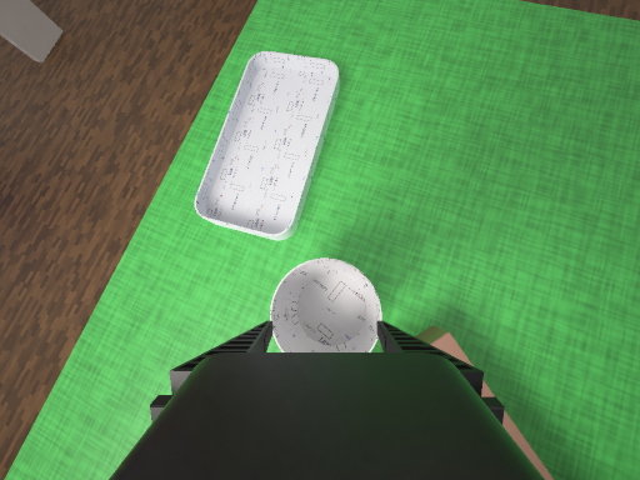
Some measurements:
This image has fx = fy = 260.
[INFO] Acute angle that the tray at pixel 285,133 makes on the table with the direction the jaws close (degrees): 74
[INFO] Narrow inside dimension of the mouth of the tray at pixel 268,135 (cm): 11.0
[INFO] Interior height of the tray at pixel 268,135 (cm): 2.0
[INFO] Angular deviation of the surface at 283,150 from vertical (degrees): 90
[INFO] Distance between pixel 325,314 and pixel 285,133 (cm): 21.6
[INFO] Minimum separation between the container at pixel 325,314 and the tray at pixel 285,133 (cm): 4.9
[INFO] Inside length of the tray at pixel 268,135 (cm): 21.5
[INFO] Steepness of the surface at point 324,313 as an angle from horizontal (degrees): 0
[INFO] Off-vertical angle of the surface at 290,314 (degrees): 7
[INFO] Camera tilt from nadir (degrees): 13
